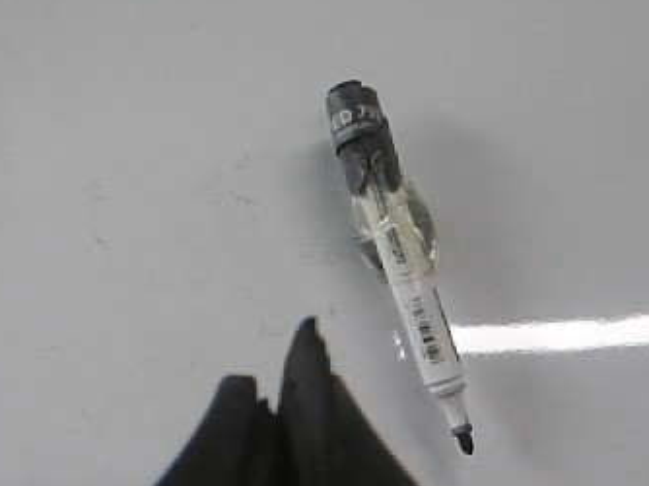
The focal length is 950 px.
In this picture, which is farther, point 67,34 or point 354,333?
point 67,34

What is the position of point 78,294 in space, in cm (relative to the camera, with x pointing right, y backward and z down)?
(-9.3, -35.9, 2.0)

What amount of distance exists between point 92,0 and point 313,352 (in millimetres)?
301

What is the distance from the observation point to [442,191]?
14.33 inches

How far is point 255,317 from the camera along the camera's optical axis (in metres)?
0.357

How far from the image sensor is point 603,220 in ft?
1.181

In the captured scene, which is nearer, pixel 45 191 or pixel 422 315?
pixel 422 315

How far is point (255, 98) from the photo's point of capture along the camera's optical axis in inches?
14.66

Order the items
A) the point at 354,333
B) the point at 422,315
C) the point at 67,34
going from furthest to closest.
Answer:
the point at 67,34 > the point at 354,333 > the point at 422,315

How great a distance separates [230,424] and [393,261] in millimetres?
233

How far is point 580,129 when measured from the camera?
14.45 inches

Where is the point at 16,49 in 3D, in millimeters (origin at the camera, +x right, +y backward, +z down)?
(-124, -378, -78)

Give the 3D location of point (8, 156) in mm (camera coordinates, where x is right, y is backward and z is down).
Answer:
(-124, -370, -34)

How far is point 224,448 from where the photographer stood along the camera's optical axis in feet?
0.324

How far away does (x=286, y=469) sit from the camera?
108mm

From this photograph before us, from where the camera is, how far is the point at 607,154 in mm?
365

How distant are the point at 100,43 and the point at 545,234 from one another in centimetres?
18.9

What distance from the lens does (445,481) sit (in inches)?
13.58

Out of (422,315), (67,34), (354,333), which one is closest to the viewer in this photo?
(422,315)

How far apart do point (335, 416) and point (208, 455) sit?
0.014 metres

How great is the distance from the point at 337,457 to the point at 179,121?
0.955 feet

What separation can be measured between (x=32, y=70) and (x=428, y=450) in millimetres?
212
